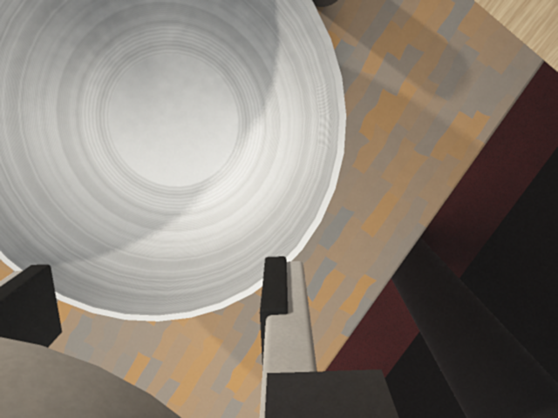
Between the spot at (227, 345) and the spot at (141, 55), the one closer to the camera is the spot at (141, 55).
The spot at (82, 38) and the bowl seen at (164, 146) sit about 7.5 cm from each other.
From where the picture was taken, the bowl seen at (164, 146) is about 28.5 cm away.
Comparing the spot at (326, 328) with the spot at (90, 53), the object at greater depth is the spot at (326, 328).
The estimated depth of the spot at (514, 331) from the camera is 70.6 cm.
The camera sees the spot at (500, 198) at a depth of 90.0 cm.
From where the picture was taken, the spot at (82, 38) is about 26.1 cm away.
